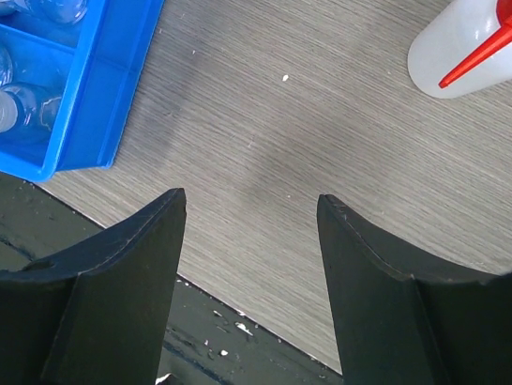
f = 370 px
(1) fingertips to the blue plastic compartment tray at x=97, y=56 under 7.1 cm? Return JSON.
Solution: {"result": false}
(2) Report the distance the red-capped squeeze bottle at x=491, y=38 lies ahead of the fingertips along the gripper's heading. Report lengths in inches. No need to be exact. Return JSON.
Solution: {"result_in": 2}
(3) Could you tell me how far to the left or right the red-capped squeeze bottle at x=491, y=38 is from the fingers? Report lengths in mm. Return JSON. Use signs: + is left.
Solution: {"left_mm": -101}
